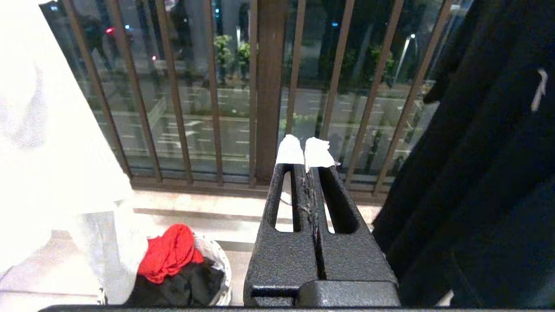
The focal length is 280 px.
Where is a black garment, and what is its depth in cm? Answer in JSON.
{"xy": [187, 289], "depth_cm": 79.6}
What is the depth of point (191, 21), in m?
0.773
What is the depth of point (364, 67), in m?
0.824
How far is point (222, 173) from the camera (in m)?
1.128
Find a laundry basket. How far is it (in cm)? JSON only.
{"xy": [209, 247], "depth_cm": 86.3}
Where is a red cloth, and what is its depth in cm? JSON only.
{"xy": [172, 252], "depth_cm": 84.5}
